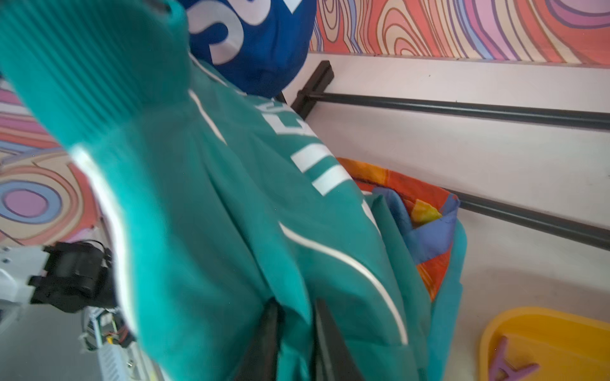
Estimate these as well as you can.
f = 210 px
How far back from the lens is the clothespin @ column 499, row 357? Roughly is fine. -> The depth is 21 cm.
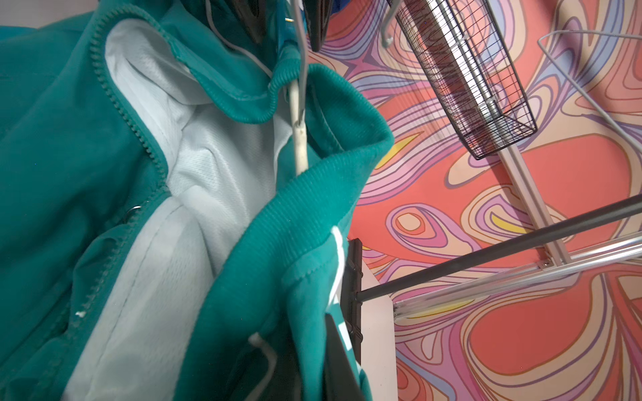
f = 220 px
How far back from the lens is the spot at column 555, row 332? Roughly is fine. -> The depth is 49 cm.
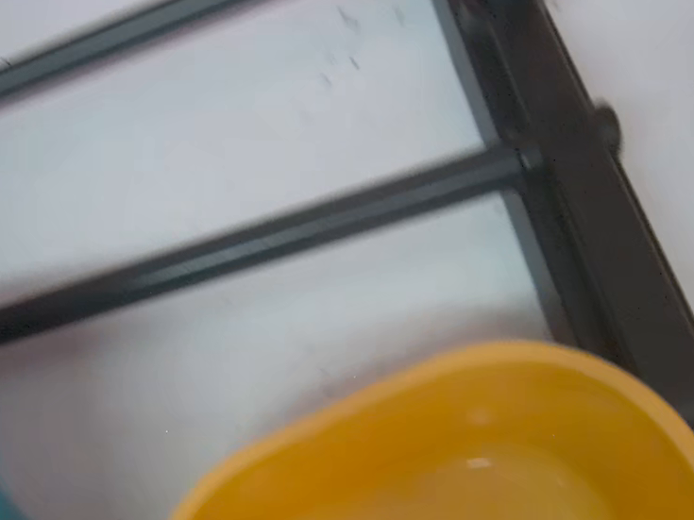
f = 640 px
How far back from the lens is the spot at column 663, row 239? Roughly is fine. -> The depth is 29 cm.
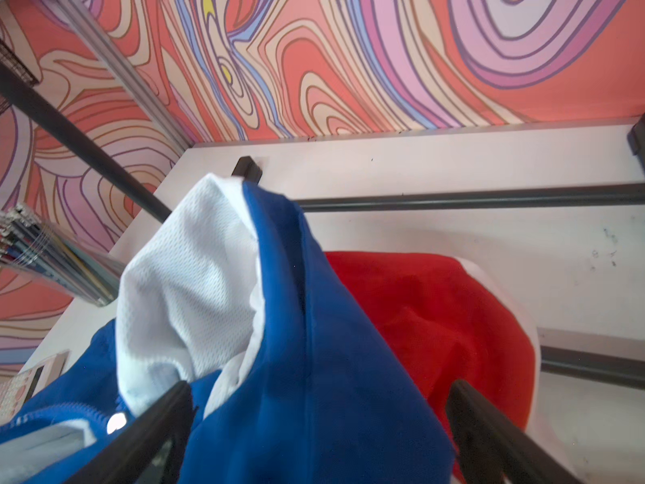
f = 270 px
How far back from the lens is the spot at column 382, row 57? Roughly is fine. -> The depth is 42 cm.
